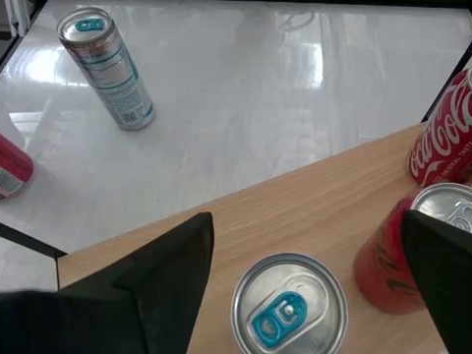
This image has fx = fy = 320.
<question>The blue-tabbed silver can at pixel column 88, row 34 is the target. How far do I shift sideways and vertically to align, in cm?</question>
<answer>18.7 to the left; 7.5 up</answer>
<question>The blue-topped can at pixel column 290, row 309 is the target. How far do I shift sideways and vertically to align, in cm?</question>
<answer>0.4 to the left; 4.9 down</answer>
<question>Is the blue-tabbed silver can at pixel column 88, row 34 beyond where the jaws end up after a 60 cm advance along their pointing direction? Return a boolean.</question>
<answer>False</answer>
